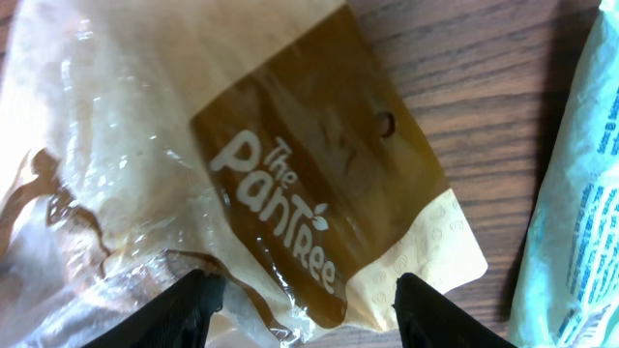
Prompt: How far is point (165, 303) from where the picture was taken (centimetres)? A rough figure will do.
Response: That's 7 centimetres.

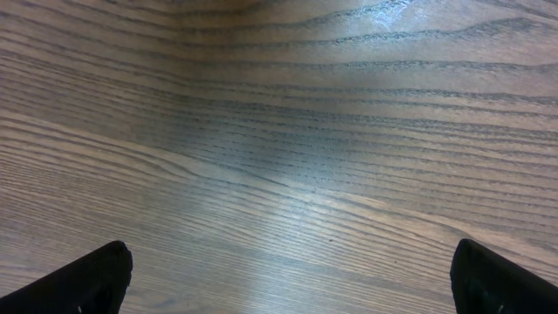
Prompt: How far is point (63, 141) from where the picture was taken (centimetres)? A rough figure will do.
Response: That's 19 centimetres.

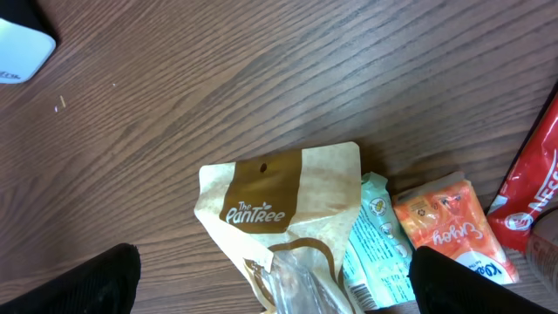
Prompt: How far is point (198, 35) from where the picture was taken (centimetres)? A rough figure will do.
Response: That's 24 centimetres.

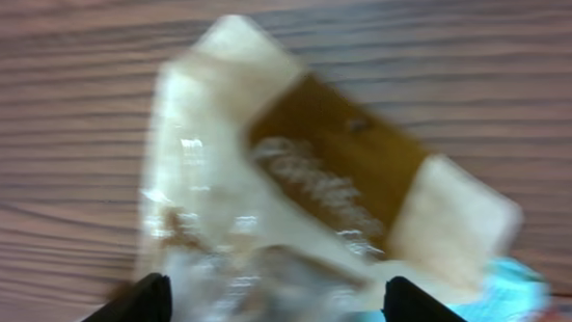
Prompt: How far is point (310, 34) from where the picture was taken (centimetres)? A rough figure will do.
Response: That's 15 centimetres.

